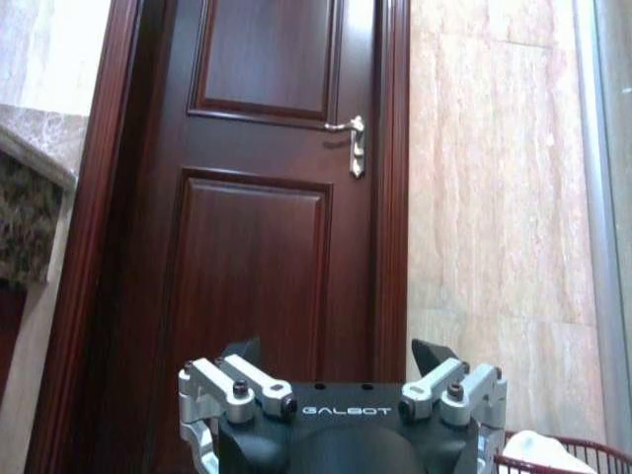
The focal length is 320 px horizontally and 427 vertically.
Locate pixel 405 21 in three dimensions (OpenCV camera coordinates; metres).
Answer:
(0.242, -0.469, 0.905)

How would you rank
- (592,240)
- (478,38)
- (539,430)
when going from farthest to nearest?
(478,38) > (592,240) > (539,430)

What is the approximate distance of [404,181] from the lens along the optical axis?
81.9 centimetres

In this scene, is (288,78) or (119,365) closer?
(119,365)

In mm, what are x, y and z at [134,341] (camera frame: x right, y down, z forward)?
(-479, 193, 823)

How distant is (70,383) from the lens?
705 millimetres

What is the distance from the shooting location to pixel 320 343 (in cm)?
86.2

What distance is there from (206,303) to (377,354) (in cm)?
45.4

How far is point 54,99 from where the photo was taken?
2.632ft

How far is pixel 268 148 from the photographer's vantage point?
93.1 centimetres

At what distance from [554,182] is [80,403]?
1250 millimetres

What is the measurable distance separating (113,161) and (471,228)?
0.921 meters

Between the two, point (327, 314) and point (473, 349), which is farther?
point (327, 314)

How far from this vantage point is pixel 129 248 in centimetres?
85.7

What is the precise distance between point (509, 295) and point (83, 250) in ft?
3.388

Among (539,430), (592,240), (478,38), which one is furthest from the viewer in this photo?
(478,38)

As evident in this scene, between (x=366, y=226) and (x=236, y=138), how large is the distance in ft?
1.390

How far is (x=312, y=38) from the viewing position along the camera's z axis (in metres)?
1.013

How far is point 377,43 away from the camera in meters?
0.982

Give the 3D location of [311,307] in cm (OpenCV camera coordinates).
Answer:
(-2.3, 13.5, 87.4)

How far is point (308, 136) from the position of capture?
0.948 metres

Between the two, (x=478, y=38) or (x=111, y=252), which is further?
(x=478, y=38)

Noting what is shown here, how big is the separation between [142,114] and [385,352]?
0.816 meters
